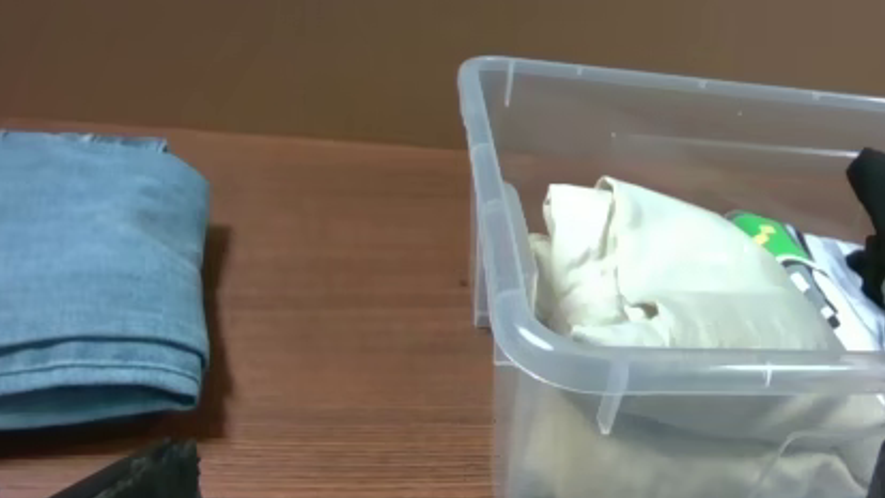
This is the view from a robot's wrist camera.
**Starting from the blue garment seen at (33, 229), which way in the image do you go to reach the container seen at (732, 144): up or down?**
Up

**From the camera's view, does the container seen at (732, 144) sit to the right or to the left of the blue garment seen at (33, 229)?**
Right

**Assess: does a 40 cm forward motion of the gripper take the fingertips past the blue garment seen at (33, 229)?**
Yes

